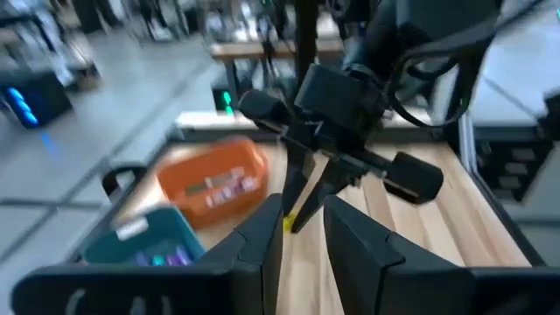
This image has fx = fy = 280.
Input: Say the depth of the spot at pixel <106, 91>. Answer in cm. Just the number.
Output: 384.2
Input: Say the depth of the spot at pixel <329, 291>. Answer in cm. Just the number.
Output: 41.3
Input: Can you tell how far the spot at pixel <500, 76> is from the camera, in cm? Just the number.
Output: 289.9
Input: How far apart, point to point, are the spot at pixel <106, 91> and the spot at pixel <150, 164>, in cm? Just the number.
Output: 388.6
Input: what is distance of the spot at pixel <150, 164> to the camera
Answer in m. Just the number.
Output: 0.696
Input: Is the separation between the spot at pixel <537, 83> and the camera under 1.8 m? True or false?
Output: False
